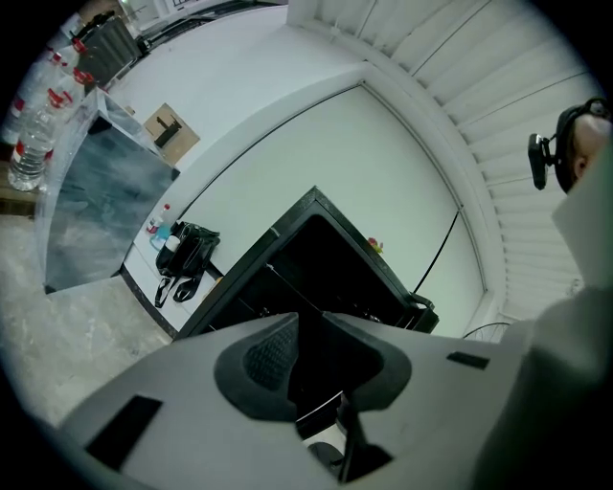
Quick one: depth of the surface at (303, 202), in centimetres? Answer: about 25 cm
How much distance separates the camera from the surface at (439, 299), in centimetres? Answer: about 116 cm
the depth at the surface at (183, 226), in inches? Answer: about 23 in
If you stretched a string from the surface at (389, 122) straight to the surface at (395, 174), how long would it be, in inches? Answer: about 24 in
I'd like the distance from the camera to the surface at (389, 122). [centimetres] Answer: about 105 cm
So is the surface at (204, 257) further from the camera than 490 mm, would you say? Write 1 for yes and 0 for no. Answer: 1
